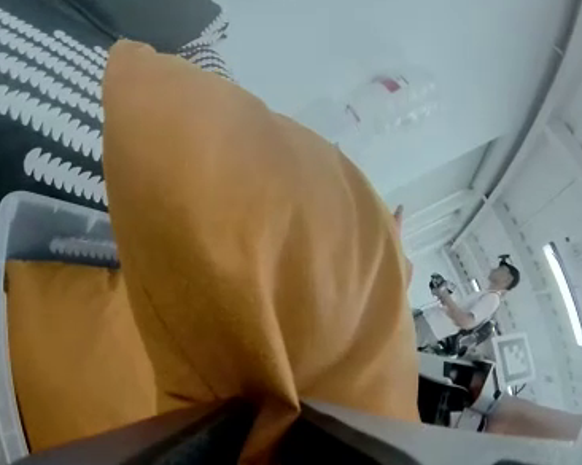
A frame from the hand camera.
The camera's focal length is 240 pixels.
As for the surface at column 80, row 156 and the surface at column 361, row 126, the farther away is the surface at column 361, row 126.
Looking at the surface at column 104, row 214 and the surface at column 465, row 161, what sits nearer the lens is the surface at column 104, row 214.
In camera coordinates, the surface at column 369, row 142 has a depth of 1.2 m.
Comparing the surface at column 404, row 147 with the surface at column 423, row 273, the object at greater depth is the surface at column 423, row 273.
